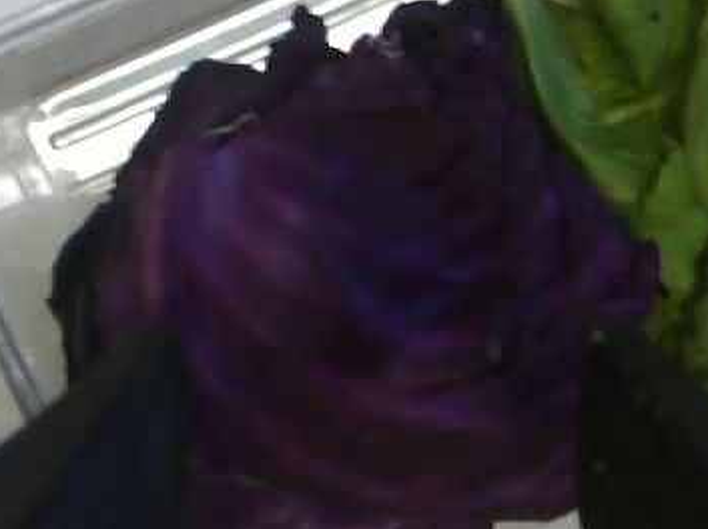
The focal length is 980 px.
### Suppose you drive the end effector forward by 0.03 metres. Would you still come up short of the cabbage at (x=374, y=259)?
yes

